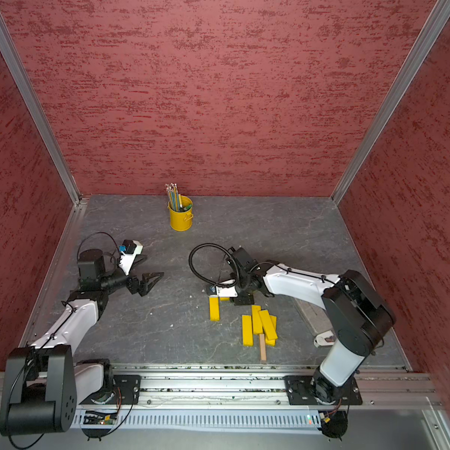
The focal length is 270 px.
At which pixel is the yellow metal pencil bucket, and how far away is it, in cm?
(178, 221), 108.2 cm
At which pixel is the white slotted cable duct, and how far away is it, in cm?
(123, 419), 70.8 cm
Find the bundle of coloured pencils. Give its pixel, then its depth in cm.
(175, 204), 105.9 cm
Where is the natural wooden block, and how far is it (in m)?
(262, 341), 0.827 m
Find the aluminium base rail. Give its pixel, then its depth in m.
(263, 387), 0.769 m
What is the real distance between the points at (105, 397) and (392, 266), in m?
0.980
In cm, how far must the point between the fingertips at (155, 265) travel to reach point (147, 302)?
16.9
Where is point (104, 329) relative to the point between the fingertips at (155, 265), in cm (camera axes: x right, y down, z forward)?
-16.6, 20.9, 3.4
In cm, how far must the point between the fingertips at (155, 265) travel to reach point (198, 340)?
27.1
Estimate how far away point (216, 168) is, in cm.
114.9
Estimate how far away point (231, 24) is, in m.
0.749
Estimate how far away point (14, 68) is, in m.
0.825
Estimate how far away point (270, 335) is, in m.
0.831
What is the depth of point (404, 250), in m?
0.870
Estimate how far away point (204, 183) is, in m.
1.215
